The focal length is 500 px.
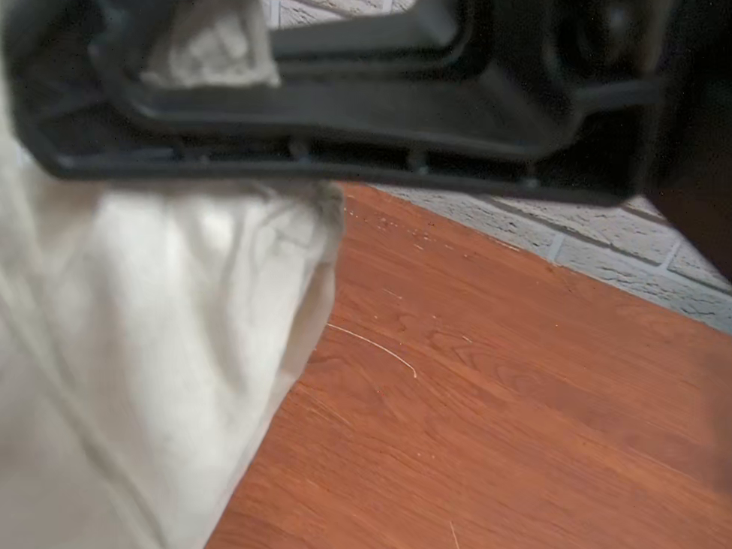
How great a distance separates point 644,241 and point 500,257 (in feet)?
0.488

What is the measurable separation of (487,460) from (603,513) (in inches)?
3.13

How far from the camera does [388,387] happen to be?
370mm

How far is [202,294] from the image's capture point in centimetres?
7.4

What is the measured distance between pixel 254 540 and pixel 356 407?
11.2 centimetres

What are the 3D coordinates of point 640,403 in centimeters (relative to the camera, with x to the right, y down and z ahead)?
(22.6, 10.1, 41.0)

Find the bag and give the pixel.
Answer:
(16, 269)

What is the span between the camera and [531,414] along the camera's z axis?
0.376 m

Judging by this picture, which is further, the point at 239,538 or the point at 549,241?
the point at 549,241

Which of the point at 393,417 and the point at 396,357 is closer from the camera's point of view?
the point at 393,417

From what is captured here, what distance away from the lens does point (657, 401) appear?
41.6 centimetres

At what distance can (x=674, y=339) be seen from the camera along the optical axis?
0.488m

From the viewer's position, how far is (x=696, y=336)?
1.640 ft

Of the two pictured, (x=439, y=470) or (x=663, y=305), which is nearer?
(x=439, y=470)

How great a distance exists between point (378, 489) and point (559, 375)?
0.644ft

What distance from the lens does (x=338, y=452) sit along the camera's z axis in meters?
0.318

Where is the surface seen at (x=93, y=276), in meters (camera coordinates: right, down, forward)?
(-0.038, 0.000, 0.069)

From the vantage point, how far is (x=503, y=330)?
1.475ft
